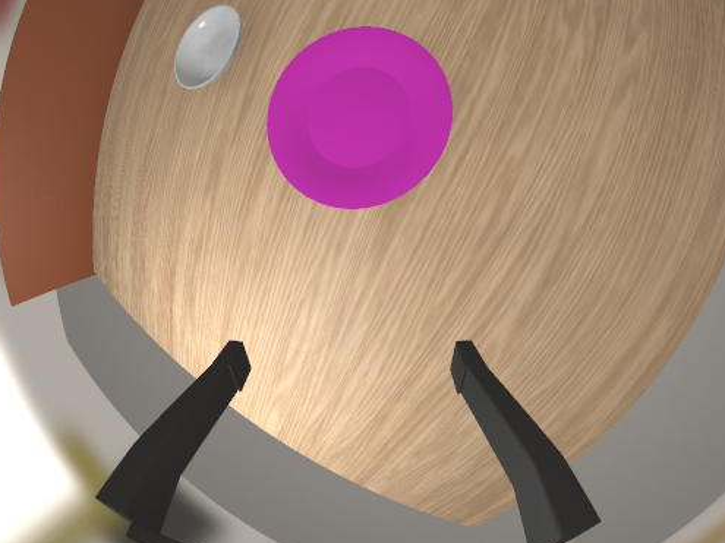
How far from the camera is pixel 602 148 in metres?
0.214

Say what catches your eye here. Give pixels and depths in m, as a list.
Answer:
- bowl (208, 47): 0.305 m
- plate (359, 117): 0.282 m

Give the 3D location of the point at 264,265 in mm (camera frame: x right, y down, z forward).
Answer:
(-129, -8, 374)

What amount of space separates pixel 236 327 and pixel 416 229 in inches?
12.11

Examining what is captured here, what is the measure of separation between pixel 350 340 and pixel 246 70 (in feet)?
1.246

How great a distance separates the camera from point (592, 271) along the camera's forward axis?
25.1 cm

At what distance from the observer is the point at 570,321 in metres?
0.272

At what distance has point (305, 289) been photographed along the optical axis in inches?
14.30

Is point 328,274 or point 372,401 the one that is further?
point 372,401

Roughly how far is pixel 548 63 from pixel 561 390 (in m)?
0.377

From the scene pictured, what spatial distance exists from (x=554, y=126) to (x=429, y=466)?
1.599ft

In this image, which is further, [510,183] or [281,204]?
[281,204]

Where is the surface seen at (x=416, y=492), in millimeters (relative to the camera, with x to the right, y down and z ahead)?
(98, 393, 418)

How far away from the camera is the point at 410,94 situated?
0.845 ft

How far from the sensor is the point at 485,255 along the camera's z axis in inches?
11.27

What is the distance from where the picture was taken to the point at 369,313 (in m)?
0.345

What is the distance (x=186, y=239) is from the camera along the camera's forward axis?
410 mm

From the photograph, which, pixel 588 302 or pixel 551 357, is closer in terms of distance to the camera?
pixel 588 302
